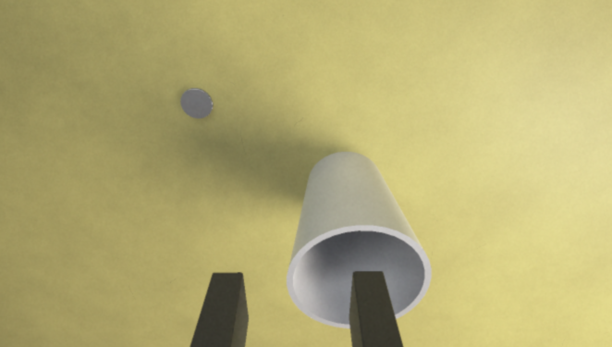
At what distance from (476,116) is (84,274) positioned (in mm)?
298

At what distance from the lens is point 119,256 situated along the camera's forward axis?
29.7cm

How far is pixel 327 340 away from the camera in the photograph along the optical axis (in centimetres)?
34.8

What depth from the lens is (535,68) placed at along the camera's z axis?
224 millimetres

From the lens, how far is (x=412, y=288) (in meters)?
0.201

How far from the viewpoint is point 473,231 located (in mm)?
284

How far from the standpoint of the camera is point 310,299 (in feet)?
0.678

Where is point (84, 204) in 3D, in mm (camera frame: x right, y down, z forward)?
(-148, 21, 272)

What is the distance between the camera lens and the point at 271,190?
266 millimetres

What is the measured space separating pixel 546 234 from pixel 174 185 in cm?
26.1

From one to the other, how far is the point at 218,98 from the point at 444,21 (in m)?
0.129

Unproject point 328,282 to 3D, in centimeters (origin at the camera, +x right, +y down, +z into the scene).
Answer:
(1.3, 6.1, 22.4)

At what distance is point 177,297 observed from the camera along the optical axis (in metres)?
0.319
